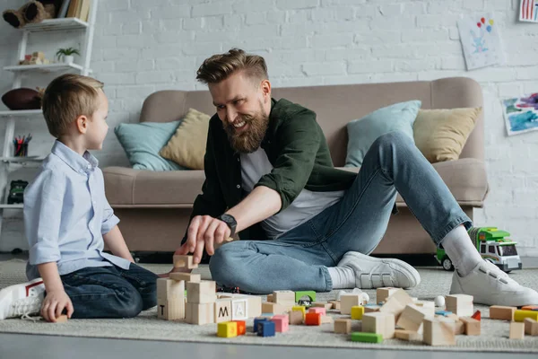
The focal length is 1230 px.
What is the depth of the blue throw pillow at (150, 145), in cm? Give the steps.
Edge pixels: (114, 129), (176, 129)
True size: about 30.7 cm
Size in the image = 176 - 114 = 62 px
Depth = focal length * true size / size in the image = 1230 * 30.7 / 62 = 609.0 cm
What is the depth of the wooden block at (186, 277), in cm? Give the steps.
Edge pixels: (168, 276), (201, 278)
True size: about 9.3 cm
Size in the image = sqrt((201 - 168)^2 + (278 - 276)^2) = 33 px
Depth = focal length * true size / size in the image = 1230 * 9.3 / 33 = 346.6 cm
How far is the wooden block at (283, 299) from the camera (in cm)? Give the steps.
Edge pixels: (273, 298), (295, 298)
True size: about 6.6 cm
Size in the image = 295 - 273 = 22 px
Depth = focal length * true size / size in the image = 1230 * 6.6 / 22 = 369.0 cm
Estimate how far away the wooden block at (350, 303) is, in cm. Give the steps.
Edge pixels: (349, 293), (349, 314)
True size: about 6.2 cm
Size in the image = 314 - 293 = 21 px
Depth = focal length * true size / size in the image = 1230 * 6.2 / 21 = 363.1 cm
